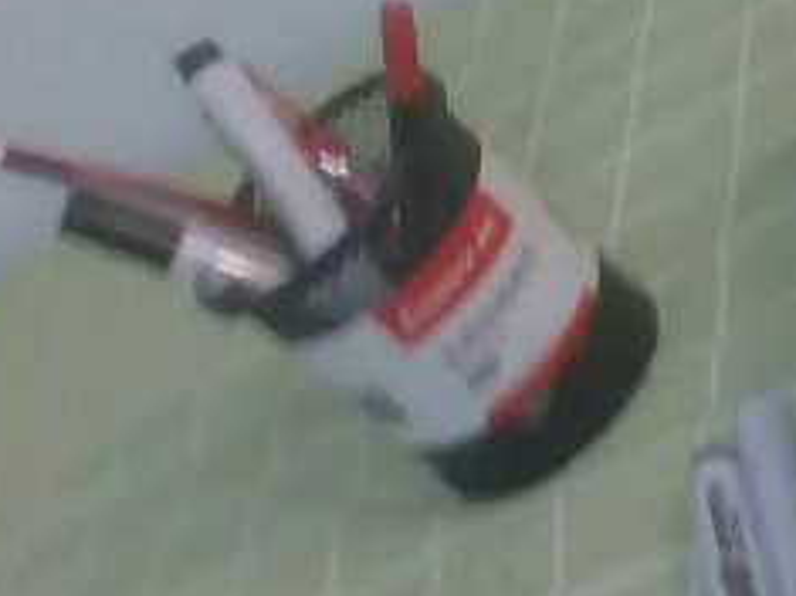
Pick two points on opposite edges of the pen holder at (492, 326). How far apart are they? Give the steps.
True size ≈ 7.5 cm
Opposite edges: (362, 405), (523, 186)
Size in pixels = sqrt((523 - 362)^2 + (405 - 186)^2) = 272 px
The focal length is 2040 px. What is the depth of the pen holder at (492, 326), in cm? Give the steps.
Distance = focal length * true size / size in pixels = 2040 * 7.5 / 272 = 56.2 cm
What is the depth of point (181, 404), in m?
0.773
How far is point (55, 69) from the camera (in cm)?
93.3
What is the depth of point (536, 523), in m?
0.559
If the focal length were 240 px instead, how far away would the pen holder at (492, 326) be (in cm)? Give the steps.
Distance = focal length * true size / size in pixels = 240 * 7.5 / 272 = 6.6 cm
